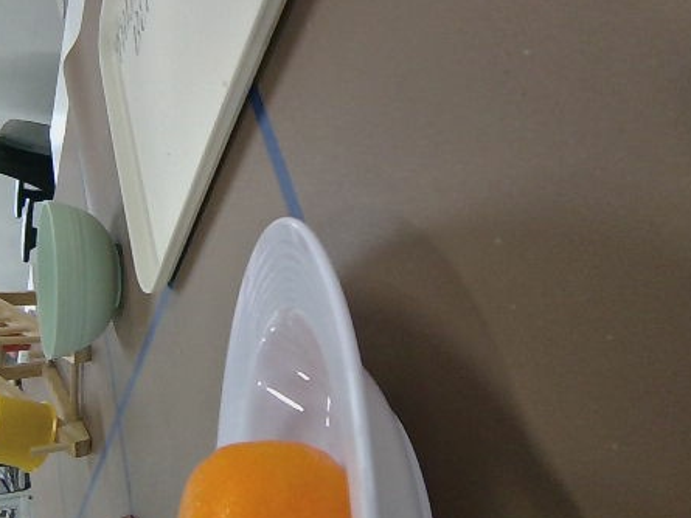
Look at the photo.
**Question:** How far from the camera would you say point 424,397 is? Tell me briefly.
**Answer:** In this image, the depth of point 424,397 is roughly 22.0 centimetres.

**Question:** how about point 468,438, is it farther than 34 centimetres from the camera
**Answer:** no

**Question:** How far is point 603,207 away from point 468,438? Tell me briefly.
**Answer:** Point 468,438 lies at a distance from point 603,207 of about 7.8 centimetres.

**Question:** Say whether point 247,6 is located less than 60 centimetres from the camera that shot this.
**Answer:** yes

**Question:** What's nearer the camera in this picture, point 583,221 or point 255,264? Tell me briefly.
**Answer:** In the depth comparison of point 583,221 and point 255,264, the closer one is point 583,221.

**Question:** Estimate the real-world distance between point 583,221 and point 255,264. Tell me briefly.
**Answer:** The direct distance between point 583,221 and point 255,264 works out to 14.0 centimetres.

